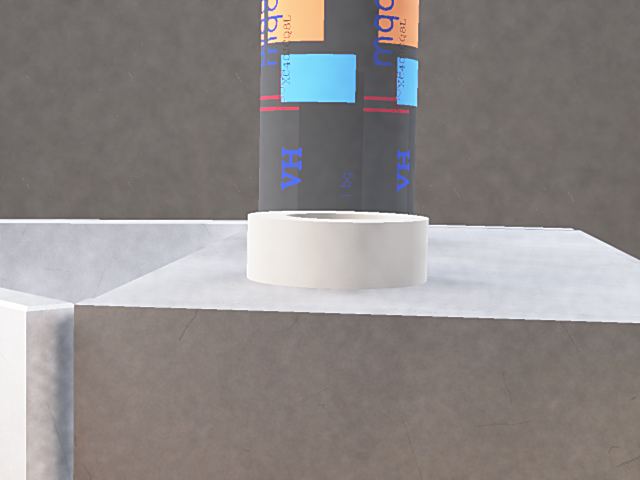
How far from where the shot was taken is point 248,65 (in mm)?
3498

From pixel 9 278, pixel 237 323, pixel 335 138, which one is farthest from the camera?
pixel 9 278

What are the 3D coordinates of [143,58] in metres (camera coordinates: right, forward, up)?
(-0.541, 3.532, 0.556)

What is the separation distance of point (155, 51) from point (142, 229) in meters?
3.016

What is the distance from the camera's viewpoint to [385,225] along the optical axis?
32.8 centimetres

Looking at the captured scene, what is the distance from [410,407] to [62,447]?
0.287 ft

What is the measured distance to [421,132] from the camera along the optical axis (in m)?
3.455

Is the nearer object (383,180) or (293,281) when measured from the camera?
(293,281)

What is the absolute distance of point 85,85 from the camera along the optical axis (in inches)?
140.11

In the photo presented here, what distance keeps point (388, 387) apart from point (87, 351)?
7.4 centimetres

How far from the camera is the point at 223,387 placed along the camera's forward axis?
27.9 cm

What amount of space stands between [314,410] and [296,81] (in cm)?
22.0

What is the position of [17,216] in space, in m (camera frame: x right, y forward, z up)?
(-0.949, 3.615, 0.074)

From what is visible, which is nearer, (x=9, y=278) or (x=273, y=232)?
(x=273, y=232)

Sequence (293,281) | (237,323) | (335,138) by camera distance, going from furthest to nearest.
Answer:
(335,138)
(293,281)
(237,323)

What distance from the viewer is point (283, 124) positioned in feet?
1.562

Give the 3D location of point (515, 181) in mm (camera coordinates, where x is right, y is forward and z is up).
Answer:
(583, 3436, 174)

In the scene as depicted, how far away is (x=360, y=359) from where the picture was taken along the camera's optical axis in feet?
0.905

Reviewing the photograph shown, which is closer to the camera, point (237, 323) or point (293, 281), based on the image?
point (237, 323)

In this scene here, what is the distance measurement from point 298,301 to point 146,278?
0.210ft

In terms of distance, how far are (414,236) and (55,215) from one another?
11.075 feet

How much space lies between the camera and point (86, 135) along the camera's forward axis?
3.571 meters

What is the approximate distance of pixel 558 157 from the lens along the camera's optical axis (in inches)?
134.50
